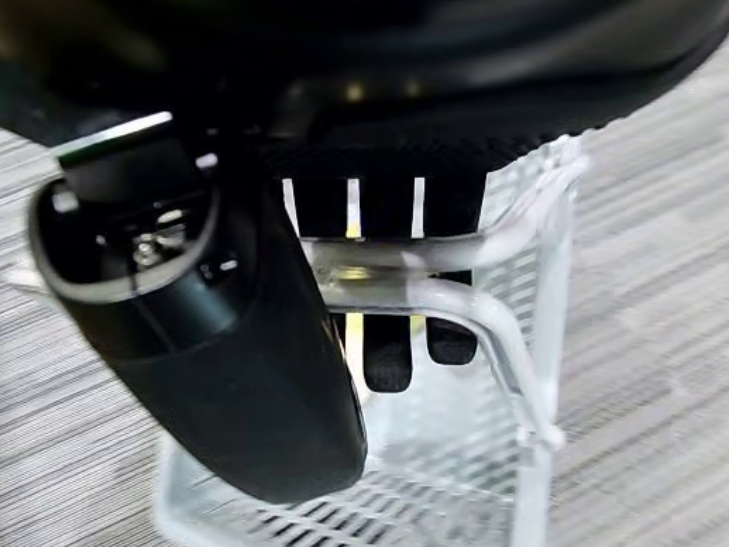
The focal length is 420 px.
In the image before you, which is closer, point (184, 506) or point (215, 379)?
point (215, 379)

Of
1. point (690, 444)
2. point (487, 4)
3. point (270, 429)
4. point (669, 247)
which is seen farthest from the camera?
point (669, 247)

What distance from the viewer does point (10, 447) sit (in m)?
0.602

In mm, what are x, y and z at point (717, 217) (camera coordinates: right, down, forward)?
(581, -90, 725)

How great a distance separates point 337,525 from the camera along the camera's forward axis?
0.277m

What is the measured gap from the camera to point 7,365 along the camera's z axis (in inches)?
25.94

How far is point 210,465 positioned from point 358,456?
29mm

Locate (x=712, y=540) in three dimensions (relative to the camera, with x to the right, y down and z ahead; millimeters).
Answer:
(444, 340, 519)

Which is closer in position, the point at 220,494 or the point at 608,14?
the point at 608,14

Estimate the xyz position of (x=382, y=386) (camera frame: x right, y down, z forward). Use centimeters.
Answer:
(0.6, 3.5, 12.8)

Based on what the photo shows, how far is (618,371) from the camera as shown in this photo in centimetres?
62.1

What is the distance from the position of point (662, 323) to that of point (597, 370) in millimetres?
130

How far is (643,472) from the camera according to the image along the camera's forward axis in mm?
558

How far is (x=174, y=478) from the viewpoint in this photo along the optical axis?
0.913 ft

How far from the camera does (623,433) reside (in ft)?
1.908

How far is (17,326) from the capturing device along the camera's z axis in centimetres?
68.9

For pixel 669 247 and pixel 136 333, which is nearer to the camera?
pixel 136 333

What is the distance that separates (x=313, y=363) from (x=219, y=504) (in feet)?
0.934

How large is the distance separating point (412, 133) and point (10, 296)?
90.3cm

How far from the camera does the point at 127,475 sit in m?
0.580

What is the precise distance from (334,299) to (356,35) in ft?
0.187

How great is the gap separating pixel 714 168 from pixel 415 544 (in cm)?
83.9

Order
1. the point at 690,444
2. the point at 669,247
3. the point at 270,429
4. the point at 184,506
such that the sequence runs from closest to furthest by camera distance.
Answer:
1. the point at 270,429
2. the point at 184,506
3. the point at 690,444
4. the point at 669,247
